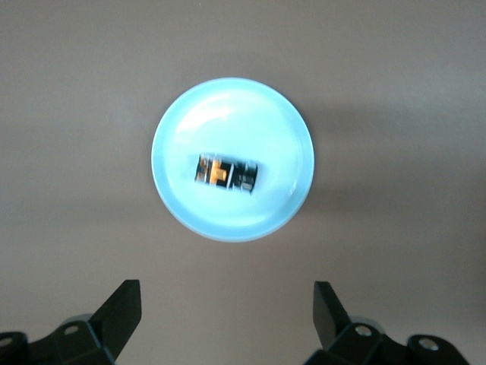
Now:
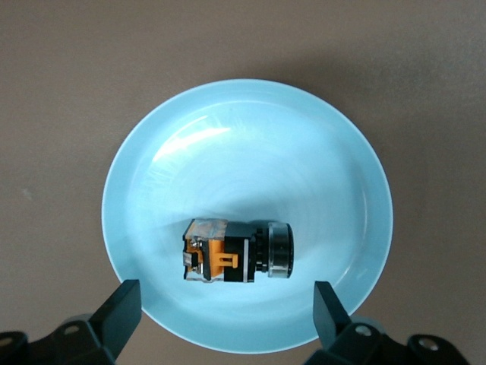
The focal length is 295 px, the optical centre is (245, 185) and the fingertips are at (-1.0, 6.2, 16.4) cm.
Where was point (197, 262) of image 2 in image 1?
[203, 172]
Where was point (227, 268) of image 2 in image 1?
[219, 180]
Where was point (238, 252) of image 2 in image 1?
[227, 170]
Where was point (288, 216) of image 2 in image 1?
[258, 159]
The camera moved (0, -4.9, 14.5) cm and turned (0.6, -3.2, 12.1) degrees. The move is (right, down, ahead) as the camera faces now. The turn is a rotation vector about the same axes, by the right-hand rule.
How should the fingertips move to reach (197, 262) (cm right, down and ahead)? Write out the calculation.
Same point in image 1: (203, 172)
Lens distortion: small
Corrected for the turn = (203, 172) rotated by (-0.6, 3.2, -12.1) degrees = (218, 182)
Disparity in y = 182 - 262 = -80 px
Pixels from centre = 182 - 185 = -3 px
Depth = (focal length · move down - pixels from centre · move ahead) / disparity = (295 · (-4.9) - (-3) · 14.5) / (-80) = (-1445.5 - (-43.5)) / (-80) = -1402 / (-80) = 17.5 cm
Right of the camera = (x - centre x) · depth / focal length = (197 - 245) · 17.5 / 295 = -2.8 cm
Down from the camera = (y - centre y) · depth / focal length = (262 - 185) · 17.5 / 295 = 4.6 cm
From the fingertips = (right, down, depth) - fingertips = (-2.8, 4.6, 17.5) - (-1.0, 6.2, 16.4) = (-1.8, -1.6, 1.1) cm
Would the fingertips close on that exact spot? maybe
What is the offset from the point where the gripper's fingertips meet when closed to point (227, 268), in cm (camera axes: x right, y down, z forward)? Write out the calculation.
Same point in image 1: (219, 180)
Lens distortion: small
Corrected for the turn = (219, 180) rotated by (-0.6, 3.2, -12.1) degrees = (235, 187)
Disparity in y = 187 - 268 = -81 px
Pixels from centre = 187 - 185 = 2 px
Depth = (focal length · move down - pixels from centre · move ahead) / disparity = (295 · (-4.9) - 2 · 14.5) / (-81) = (-1445.5 - 29) / (-81) = -1474.5 / (-81) = 18.2 cm
Right of the camera = (x - centre x) · depth / focal length = (227 - 245) · 18.2 / 295 = -1.1 cm
Down from the camera = (y - centre y) · depth / focal length = (268 - 185) · 18.2 / 295 = 5.1 cm
From the fingertips = (right, down, depth) - fingertips = (-1.1, 5.1, 18.2) - (-1.0, 6.2, 16.4) = (-0.1, -1.1, 1.8) cm
Would the fingertips close on that exact spot? no
